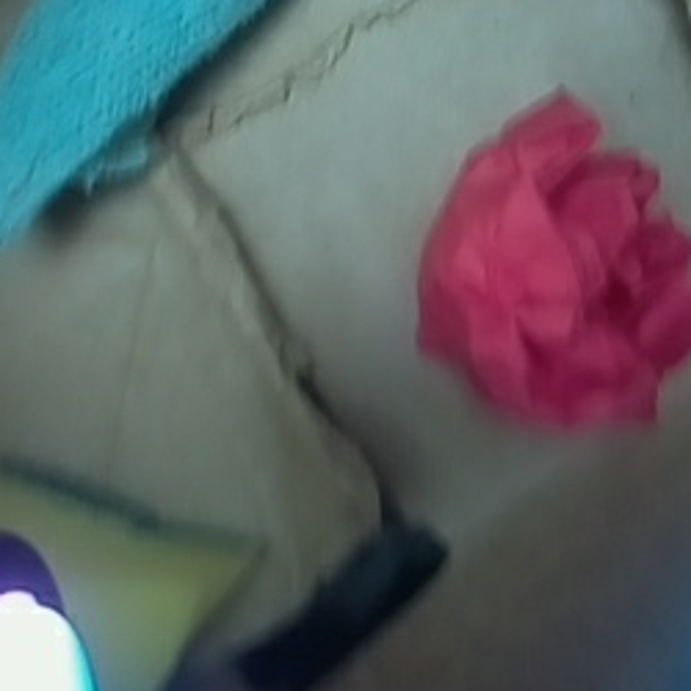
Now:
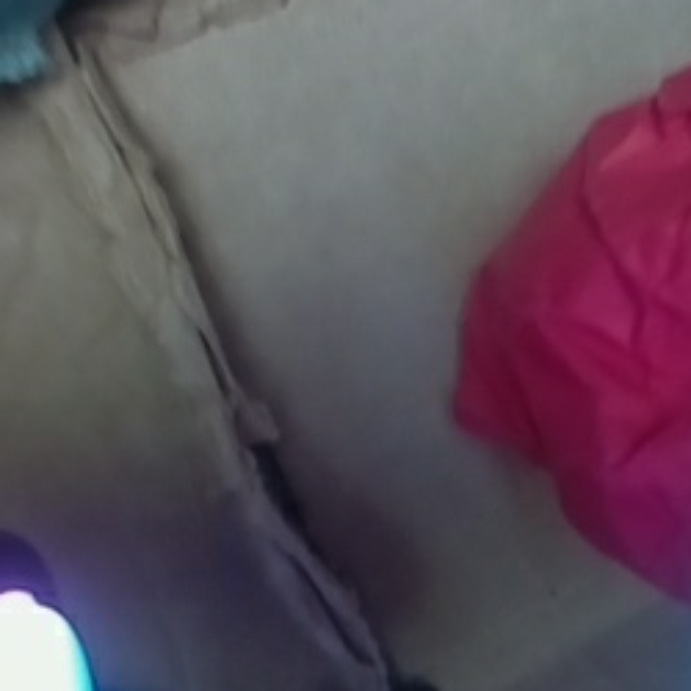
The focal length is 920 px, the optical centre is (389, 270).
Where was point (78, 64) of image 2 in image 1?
[170, 151]
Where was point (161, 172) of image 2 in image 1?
[223, 211]
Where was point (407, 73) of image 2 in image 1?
[366, 132]
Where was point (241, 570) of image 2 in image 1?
[295, 445]
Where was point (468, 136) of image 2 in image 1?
[409, 167]
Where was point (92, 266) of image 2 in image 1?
[188, 271]
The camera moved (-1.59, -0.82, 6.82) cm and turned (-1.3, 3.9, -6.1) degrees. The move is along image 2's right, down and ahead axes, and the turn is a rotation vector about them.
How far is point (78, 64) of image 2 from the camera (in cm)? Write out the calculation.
Same point in image 1: (170, 151)
Lens distortion: small
Corrected for the turn = (170, 151) rotated by (1.3, -3.9, 6.1) degrees = (117, 101)
Shift in x = 117 - 78 = 39 px
Pixels from centre = 117 - 389 = -272 px
Depth = (focal length * move right - pixels from centre * move ahead) / shift = (920 * (-1.59) - (-272) * 6.82) / 39 = (-1462.8 - (-1855.04)) / 39 = 392.24 / 39 = 10.1 cm
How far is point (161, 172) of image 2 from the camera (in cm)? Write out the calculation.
Same point in image 1: (223, 211)
Lens distortion: small
Corrected for the turn = (223, 211) rotated by (1.3, -3.9, 6.1) degrees = (166, 168)
Shift in x = 166 - 161 = 5 px, too small to triangulate
Estimated depth ≈ 11.0 cm
